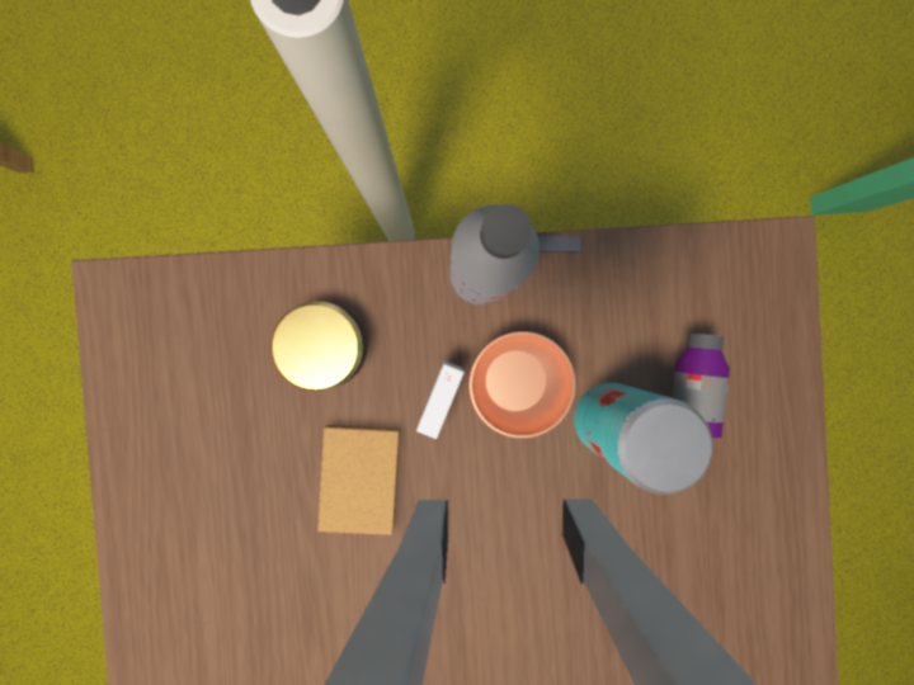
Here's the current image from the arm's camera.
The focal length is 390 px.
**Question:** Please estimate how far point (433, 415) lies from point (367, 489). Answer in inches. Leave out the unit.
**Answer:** 4.3

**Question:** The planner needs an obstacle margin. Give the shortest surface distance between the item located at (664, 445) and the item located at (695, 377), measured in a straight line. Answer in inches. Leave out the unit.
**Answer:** 0.7

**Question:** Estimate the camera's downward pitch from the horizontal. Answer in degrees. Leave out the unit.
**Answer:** 88

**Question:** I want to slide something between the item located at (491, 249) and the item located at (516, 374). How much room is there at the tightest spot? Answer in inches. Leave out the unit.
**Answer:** 1.3

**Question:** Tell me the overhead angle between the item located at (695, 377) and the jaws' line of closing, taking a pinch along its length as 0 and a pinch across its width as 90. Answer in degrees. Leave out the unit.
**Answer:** 83

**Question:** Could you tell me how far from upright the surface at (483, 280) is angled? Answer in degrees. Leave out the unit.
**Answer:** 29

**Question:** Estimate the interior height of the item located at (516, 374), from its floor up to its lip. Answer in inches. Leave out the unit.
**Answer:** 1.3

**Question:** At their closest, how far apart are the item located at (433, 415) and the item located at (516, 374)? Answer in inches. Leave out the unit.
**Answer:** 0.3

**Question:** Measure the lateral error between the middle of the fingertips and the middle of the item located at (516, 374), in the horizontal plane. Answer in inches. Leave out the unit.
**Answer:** 2.2

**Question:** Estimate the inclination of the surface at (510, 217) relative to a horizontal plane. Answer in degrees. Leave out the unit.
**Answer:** 0

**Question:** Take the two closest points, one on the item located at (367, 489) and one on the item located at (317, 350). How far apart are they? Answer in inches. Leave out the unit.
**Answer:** 1.5

